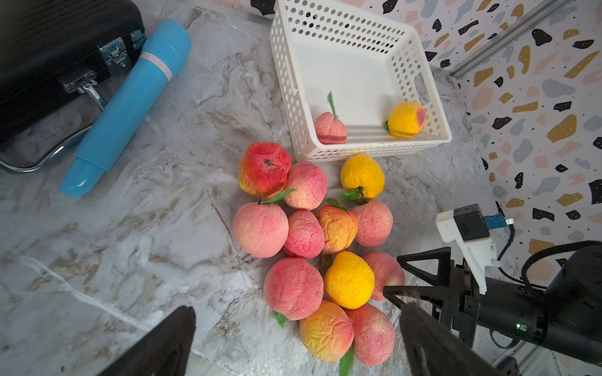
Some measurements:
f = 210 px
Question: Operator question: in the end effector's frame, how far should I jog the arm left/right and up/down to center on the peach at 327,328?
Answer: The sideways and vertical offset from the gripper's axis to the peach at 327,328 is 3.6 centimetres to the right and 16.1 centimetres down.

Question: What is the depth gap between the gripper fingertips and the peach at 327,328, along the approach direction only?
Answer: 9.8 centimetres or so.

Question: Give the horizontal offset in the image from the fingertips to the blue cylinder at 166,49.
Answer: 16.3 centimetres to the left to line up with the blue cylinder at 166,49.

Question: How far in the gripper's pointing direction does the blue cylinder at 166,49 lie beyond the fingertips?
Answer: About 24.9 centimetres.

